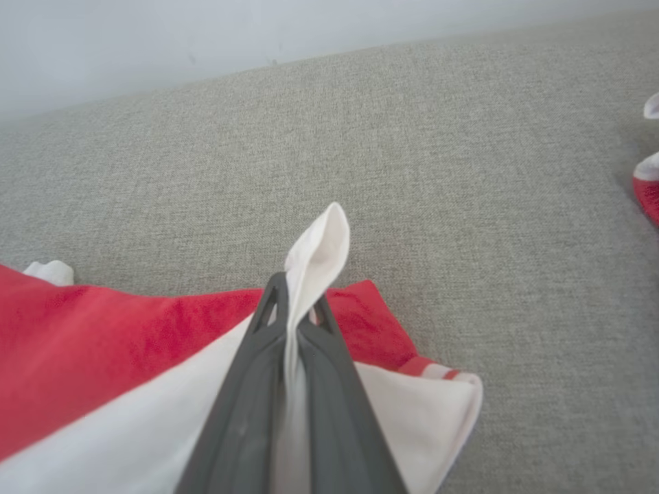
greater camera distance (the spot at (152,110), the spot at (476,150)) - the spot at (152,110)
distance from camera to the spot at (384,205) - 0.145 metres
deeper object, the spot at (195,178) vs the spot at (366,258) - the spot at (195,178)
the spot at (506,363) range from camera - 0.112 metres
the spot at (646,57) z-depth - 0.176 metres
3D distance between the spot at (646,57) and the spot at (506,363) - 0.185 metres
